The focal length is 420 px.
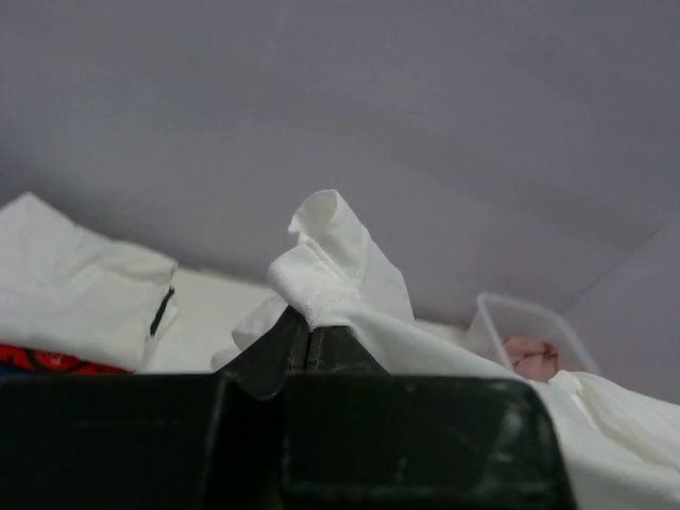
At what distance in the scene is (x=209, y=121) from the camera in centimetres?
59.0

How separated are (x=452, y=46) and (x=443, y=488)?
2.005 feet

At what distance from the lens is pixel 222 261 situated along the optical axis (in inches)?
30.95

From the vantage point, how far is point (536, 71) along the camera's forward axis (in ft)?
1.889

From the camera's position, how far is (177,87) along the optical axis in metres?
0.553

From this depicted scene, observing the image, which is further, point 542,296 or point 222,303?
point 542,296

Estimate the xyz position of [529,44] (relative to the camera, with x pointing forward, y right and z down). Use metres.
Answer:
(0.548, 0.263, -0.286)

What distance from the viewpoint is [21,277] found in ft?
1.681

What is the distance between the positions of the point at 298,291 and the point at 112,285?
50.4 centimetres

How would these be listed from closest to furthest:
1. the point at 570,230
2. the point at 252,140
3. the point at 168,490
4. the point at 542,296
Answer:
the point at 168,490 → the point at 252,140 → the point at 570,230 → the point at 542,296

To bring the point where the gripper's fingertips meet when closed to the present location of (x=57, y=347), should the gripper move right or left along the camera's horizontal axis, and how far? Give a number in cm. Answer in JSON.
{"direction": "left", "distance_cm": 30.0}

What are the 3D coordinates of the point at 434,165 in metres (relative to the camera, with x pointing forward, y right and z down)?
(0.671, 0.164, -0.151)

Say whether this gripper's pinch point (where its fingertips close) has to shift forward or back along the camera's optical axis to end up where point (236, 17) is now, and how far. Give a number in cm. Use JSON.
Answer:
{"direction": "forward", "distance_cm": 35.0}

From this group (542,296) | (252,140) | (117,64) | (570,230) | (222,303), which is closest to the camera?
(117,64)

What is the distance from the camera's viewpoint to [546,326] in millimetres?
966

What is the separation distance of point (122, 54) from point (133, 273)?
0.284 metres

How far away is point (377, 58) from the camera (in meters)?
0.546

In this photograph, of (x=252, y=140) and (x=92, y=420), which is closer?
(x=92, y=420)

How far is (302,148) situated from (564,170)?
1.454ft

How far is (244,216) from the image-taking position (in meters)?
0.713

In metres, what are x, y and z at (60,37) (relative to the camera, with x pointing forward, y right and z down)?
(0.501, -0.330, -0.269)

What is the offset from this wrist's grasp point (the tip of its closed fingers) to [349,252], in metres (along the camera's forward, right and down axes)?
(0.007, 0.012, -0.019)

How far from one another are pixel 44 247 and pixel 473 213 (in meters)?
0.678

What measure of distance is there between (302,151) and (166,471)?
2.071 feet

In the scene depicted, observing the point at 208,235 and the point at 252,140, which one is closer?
the point at 252,140

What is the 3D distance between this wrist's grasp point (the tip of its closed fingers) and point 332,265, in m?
0.016

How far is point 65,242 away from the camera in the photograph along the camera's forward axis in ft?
1.934
